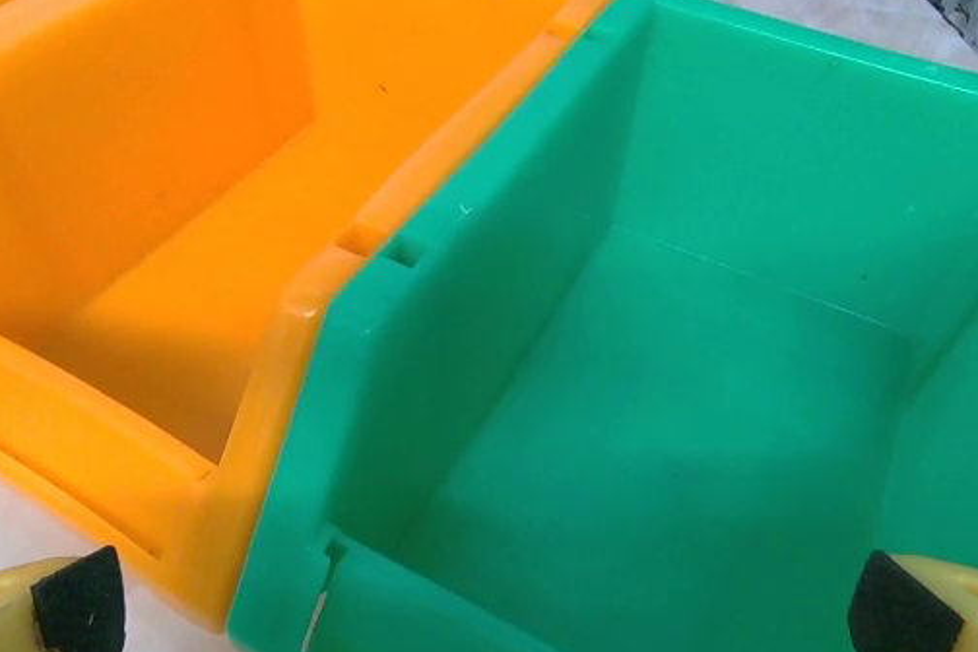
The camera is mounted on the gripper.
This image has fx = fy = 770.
- Is the green open-top plastic bin at x=742, y=323 sitting left or right of the fingertips? Reply in plain English.
- Easy: right.
- What is the forward (approach-axis) distance from the jaw tips to the orange bin at x=134, y=173? Reply in plain English.
- 5.9in more.
- For a straight-on approach to the orange bin at x=134, y=173, what lateral and vertical repositioning does the gripper need first? Reply in plain English.
- Move 4.0in left and 0.4in up to align with the orange bin at x=134, y=173.
- Would a 11in advance of the TCP along its approach vector fall short of the green open-top plastic bin at x=742, y=323? Return a boolean.
- false
